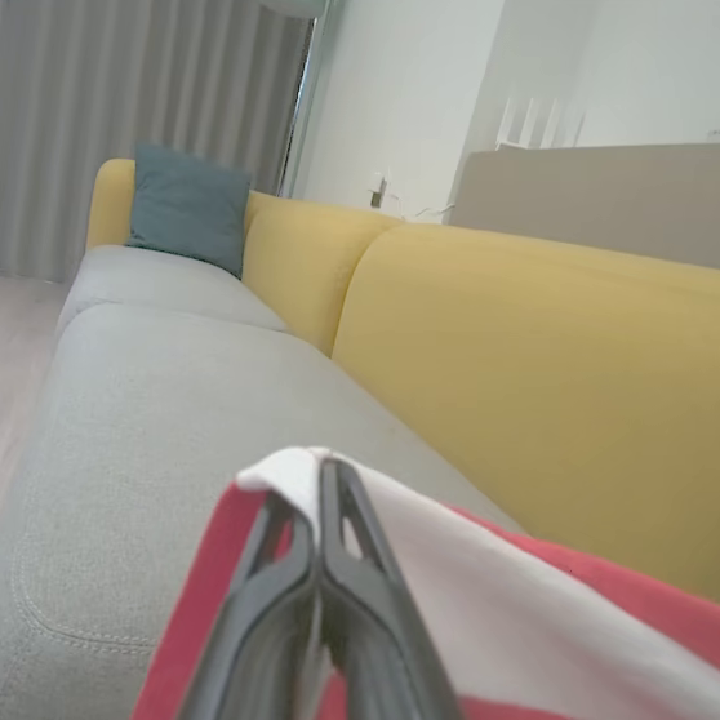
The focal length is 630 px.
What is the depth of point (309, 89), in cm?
323.2
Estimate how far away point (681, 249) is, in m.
1.02
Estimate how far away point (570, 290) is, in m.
0.82
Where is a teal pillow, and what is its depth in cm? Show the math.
Location: (189, 192)
Edges: (134, 192), (243, 224)
Apparent span = √((243 - 134)² + (224 - 192)²) = 114 px
True span ≈ 44.1 cm
Distance from the camera = focal length · true span / apparent span = 630 · 44.1 / 114 = 243.7 cm
